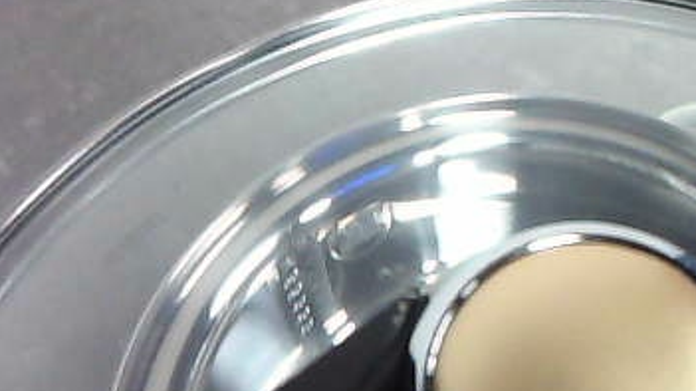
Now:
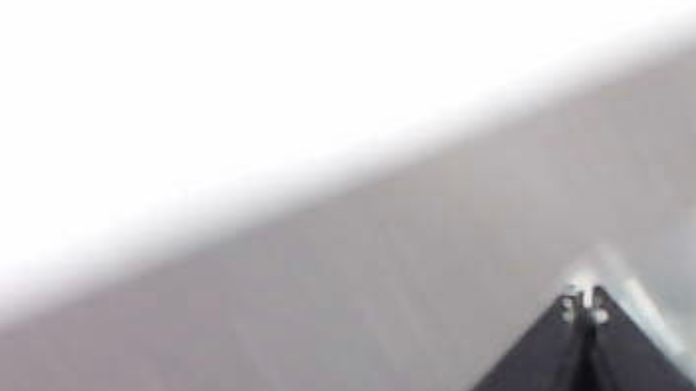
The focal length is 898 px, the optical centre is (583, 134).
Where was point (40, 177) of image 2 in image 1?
out of view
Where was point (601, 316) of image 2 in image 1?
on the gripper
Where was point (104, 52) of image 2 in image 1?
out of view
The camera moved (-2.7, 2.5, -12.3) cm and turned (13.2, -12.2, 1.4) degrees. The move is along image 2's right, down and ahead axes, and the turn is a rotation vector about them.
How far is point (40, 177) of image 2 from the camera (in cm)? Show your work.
Same point in image 1: out of view, so can't triangulate
Estimated depth: about 71.9 cm
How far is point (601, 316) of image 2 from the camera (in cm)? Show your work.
Same point in image 1: it moves with the camera, so can't triangulate
Estimated depth: about 11.8 cm
